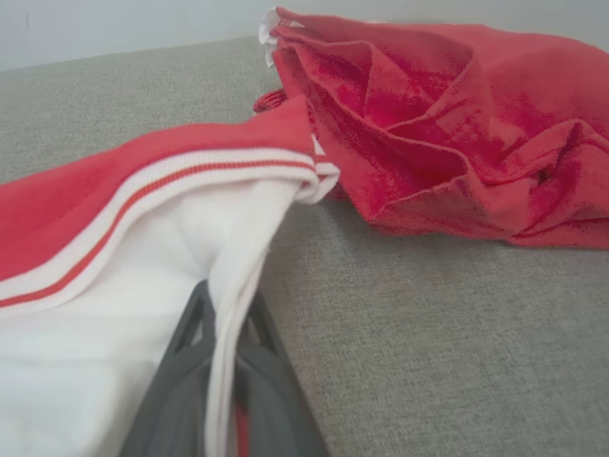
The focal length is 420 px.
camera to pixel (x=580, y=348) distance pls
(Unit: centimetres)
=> About 13.4 cm.
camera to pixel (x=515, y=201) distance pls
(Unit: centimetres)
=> About 13.9 cm from the camera.
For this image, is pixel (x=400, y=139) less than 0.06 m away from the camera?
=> no
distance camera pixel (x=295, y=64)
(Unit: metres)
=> Looks like 0.178 m.
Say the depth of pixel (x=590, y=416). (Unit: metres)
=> Approximately 0.119 m.
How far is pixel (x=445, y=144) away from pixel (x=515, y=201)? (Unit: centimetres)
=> About 2.9 cm, straight-line.
